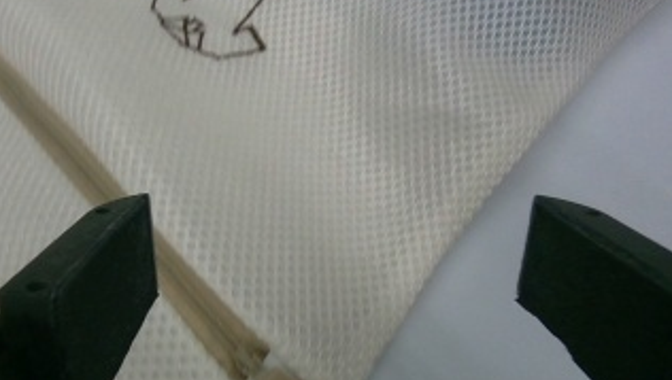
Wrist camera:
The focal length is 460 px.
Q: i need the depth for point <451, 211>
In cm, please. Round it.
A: 18 cm
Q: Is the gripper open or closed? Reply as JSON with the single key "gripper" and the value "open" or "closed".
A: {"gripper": "open"}
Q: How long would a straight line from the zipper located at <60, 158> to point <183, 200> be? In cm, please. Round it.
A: 5 cm
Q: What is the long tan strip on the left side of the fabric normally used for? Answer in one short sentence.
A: It looks like a zipper, which is used to open and close something made of fabric.
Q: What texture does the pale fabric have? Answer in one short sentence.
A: It is a mesh with a regular grid of small holes.
